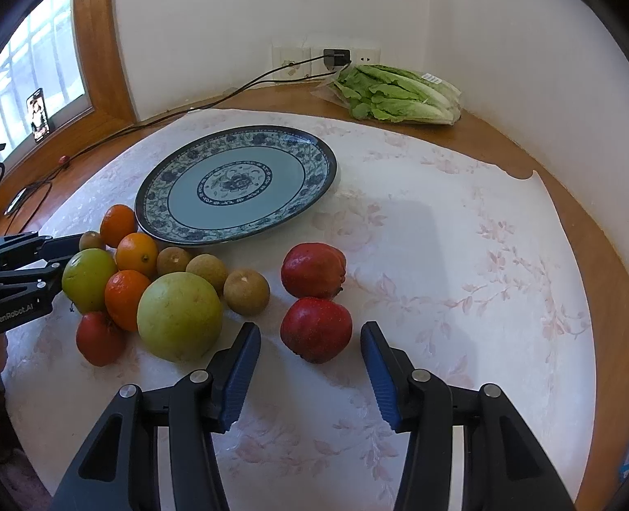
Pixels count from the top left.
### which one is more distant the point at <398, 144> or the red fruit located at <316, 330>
Depth comparison of the point at <398, 144> and the red fruit located at <316, 330>: the farther is the point at <398, 144>.

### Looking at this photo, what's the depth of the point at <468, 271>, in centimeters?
From the lens, the point at <468, 271> is about 14.9 centimeters away.

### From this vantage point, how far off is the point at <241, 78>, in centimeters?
From where the picture was taken, the point at <241, 78> is about 44.7 centimeters away.

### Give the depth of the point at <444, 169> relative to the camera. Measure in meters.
The distance between the lens and the point at <444, 169> is 0.231 meters.

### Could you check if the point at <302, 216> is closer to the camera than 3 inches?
No.

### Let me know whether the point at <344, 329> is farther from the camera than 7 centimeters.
Yes.

